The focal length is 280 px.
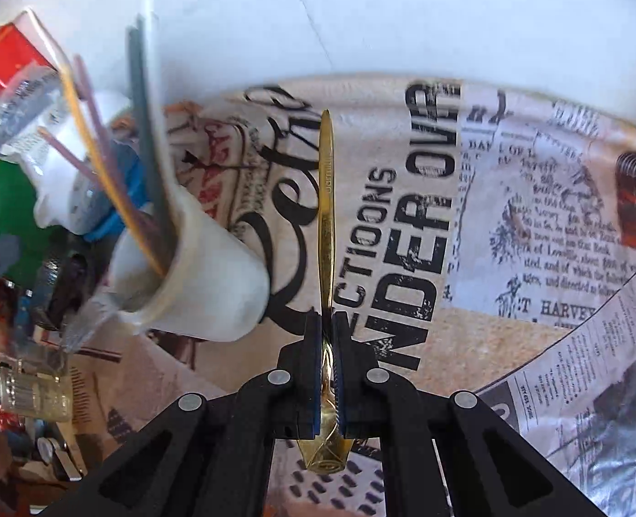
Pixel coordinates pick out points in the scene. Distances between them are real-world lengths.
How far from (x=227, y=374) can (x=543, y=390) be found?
0.731 feet

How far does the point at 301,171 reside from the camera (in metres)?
0.249

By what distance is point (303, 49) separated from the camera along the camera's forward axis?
191 millimetres

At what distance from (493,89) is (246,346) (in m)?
0.278

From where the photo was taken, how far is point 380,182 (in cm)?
21.8

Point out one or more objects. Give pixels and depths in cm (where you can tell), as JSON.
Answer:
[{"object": "white cup", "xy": [211, 288], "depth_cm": 16.1}, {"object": "newspaper-print cloth", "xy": [534, 242], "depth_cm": 15.8}, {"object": "gold spoon", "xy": [327, 233]}]

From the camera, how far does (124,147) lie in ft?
0.884

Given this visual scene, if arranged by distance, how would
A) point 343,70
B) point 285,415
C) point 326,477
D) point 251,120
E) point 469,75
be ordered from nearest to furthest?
point 285,415
point 326,477
point 469,75
point 343,70
point 251,120

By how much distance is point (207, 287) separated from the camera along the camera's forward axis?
0.158 metres

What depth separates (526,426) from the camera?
0.114 m

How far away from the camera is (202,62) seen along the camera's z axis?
22.1cm

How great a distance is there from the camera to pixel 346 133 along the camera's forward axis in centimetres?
24.8

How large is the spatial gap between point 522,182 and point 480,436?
20.7 centimetres

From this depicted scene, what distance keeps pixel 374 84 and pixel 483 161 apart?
0.109 meters

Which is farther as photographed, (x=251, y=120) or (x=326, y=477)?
(x=251, y=120)

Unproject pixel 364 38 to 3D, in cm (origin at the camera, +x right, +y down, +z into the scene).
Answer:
(3.6, -17.1, 16.8)

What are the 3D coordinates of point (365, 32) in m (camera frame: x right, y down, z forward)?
(0.036, -0.173, 0.162)

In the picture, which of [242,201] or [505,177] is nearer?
[505,177]
